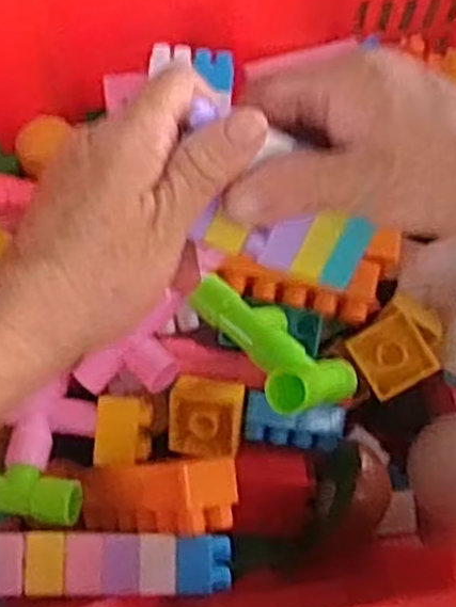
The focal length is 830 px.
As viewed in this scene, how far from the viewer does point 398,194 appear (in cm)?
28.6

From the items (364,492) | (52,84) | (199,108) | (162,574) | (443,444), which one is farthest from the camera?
(52,84)

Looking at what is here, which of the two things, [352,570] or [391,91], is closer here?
[391,91]

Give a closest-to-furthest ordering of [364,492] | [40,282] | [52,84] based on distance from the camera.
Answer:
[40,282] < [364,492] < [52,84]

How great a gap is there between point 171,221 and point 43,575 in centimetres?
15.6

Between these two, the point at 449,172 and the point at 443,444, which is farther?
the point at 443,444

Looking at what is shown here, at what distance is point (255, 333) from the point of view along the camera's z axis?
0.37 meters

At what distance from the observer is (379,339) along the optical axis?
39.9cm

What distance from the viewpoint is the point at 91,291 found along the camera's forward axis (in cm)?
26.5

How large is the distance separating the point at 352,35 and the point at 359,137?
217 millimetres

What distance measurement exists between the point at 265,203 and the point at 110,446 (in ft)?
0.48

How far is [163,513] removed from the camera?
343mm

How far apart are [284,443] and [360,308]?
0.07 meters

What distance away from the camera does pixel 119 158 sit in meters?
0.27

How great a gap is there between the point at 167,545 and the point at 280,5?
11.51 inches

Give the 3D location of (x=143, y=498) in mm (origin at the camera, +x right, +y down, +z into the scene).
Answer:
(-36, 83, 352)

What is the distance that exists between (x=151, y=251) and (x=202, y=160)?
0.115 feet

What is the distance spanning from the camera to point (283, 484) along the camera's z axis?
0.39m

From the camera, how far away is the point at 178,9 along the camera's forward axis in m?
0.45

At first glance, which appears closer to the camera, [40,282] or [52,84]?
[40,282]

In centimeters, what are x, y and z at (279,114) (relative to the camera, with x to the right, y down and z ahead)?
(1.9, -7.0, 30.7)

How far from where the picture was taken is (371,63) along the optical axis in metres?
0.29

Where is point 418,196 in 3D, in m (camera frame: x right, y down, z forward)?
(0.064, -0.036, 0.284)
